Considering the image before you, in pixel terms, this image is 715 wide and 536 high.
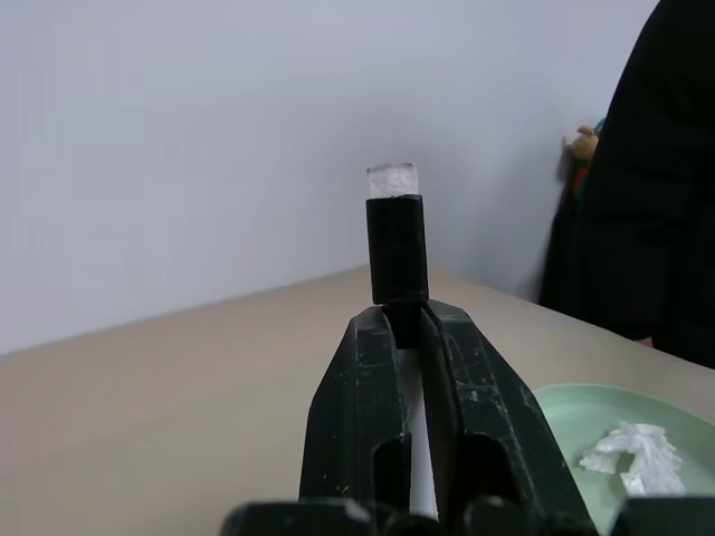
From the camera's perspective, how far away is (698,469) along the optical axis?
31.6 cm

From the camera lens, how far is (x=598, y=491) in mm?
297

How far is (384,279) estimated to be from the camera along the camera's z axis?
0.097 metres

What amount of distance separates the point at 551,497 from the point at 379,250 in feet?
0.187

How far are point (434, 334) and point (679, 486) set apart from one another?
1.063 ft

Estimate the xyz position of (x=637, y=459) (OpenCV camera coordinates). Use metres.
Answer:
(0.196, 0.134, 0.306)

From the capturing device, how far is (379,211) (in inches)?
3.85

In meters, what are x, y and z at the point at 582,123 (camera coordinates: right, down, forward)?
(0.506, -0.333, 0.984)

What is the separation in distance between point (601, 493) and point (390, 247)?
29.9 cm

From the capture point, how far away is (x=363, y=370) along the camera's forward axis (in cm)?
6.9

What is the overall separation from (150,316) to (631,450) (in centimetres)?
52.6

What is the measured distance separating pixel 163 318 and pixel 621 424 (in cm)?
51.5

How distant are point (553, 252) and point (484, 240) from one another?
28.2 cm

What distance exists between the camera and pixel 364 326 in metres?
0.084

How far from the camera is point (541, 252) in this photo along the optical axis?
105.8 centimetres

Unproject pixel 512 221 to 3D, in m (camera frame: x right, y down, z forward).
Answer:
(0.334, -0.106, 0.956)

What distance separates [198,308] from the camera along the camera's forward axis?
0.598 m

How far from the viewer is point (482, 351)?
0.245ft
